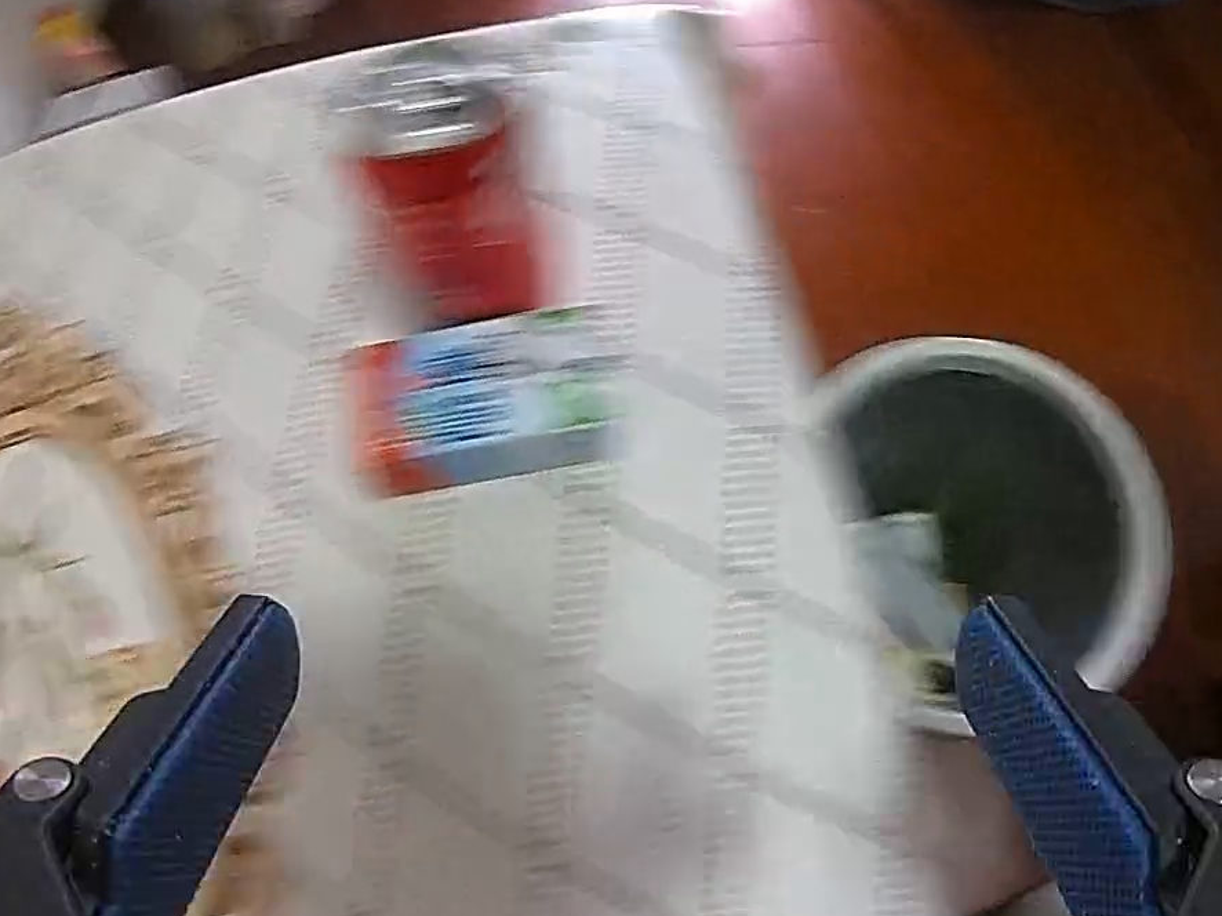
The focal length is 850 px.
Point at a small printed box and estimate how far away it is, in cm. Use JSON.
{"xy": [519, 391], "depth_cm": 28.7}
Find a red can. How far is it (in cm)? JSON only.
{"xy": [435, 130], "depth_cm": 24.5}
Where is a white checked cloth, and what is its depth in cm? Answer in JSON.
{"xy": [611, 908], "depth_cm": 23.0}
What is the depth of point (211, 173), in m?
0.395
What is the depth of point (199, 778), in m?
0.079
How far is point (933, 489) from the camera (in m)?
0.627
